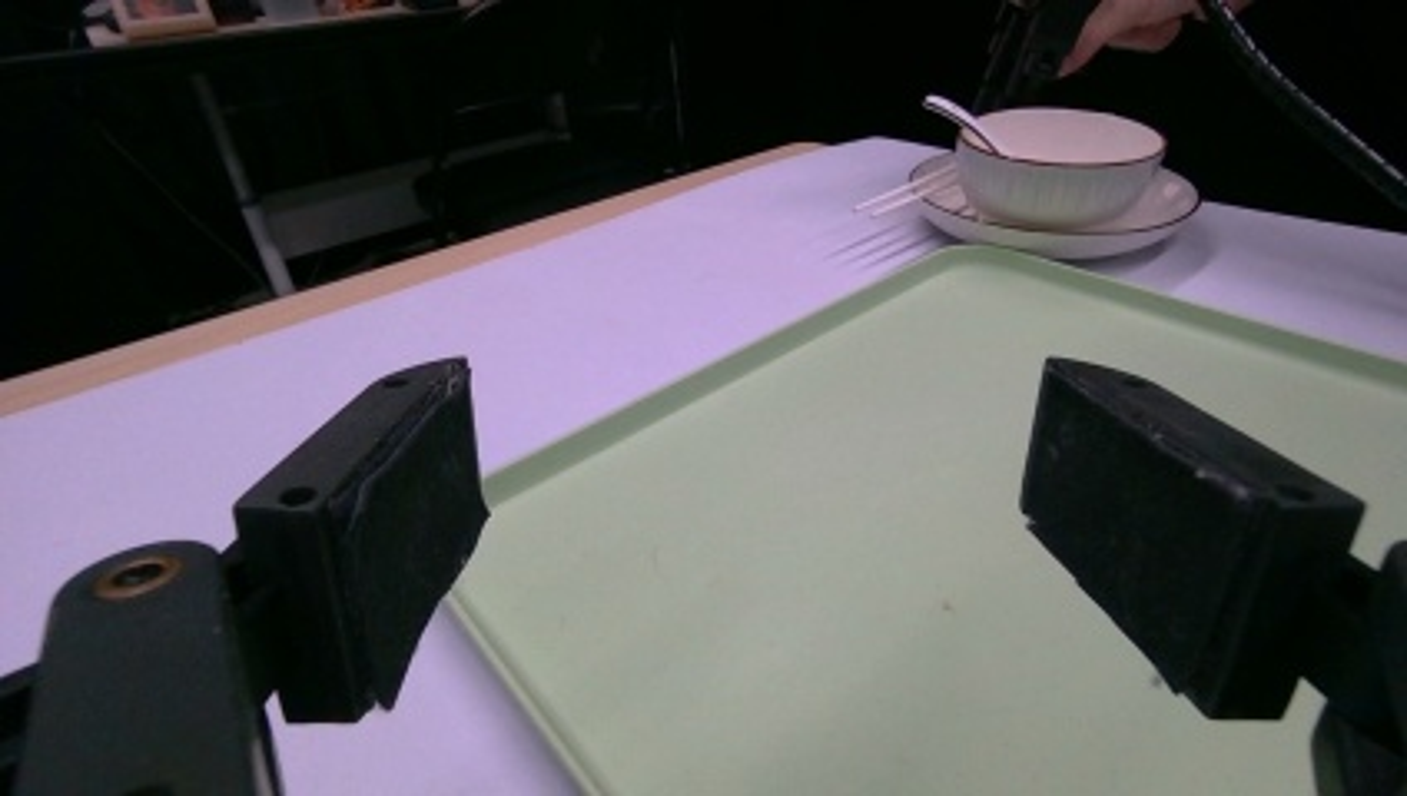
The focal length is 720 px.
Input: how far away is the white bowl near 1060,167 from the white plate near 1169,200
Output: The distance is about 127mm.
